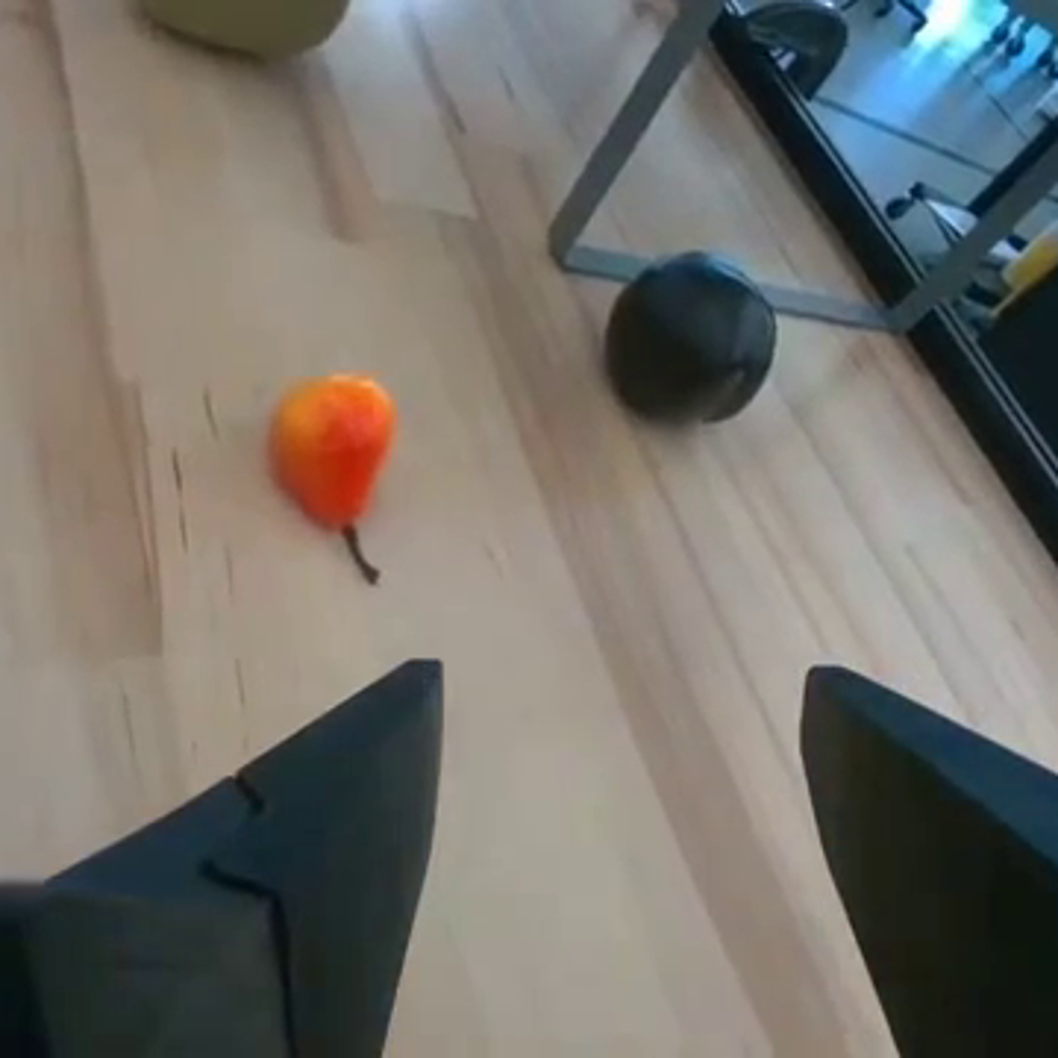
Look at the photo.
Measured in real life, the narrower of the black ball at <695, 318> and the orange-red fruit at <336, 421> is the orange-red fruit.
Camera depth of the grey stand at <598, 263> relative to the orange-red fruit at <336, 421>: farther.
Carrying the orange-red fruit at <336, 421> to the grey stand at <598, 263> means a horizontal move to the right in the frame.
